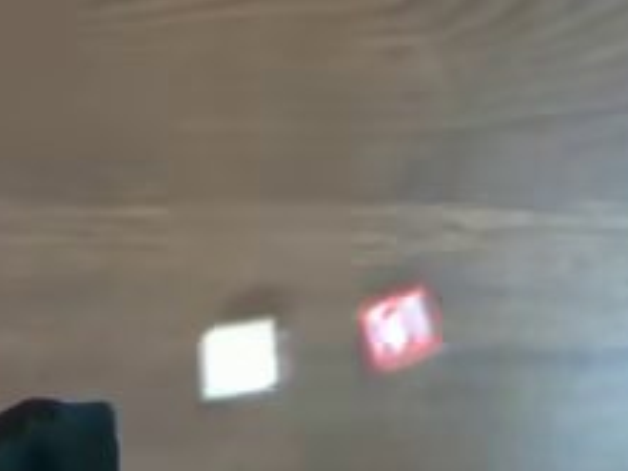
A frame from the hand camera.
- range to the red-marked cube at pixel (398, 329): 42.4 centimetres
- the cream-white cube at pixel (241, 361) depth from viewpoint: 43.9 centimetres
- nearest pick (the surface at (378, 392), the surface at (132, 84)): The surface at (378, 392)
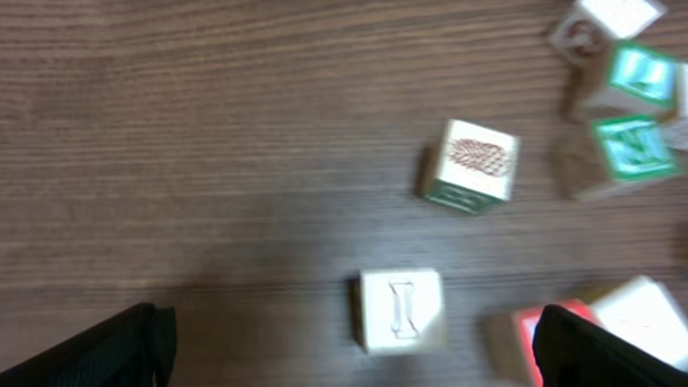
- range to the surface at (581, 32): 19.1 centimetres
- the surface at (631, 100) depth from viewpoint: 17.2 centimetres
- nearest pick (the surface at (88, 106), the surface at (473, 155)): The surface at (473, 155)
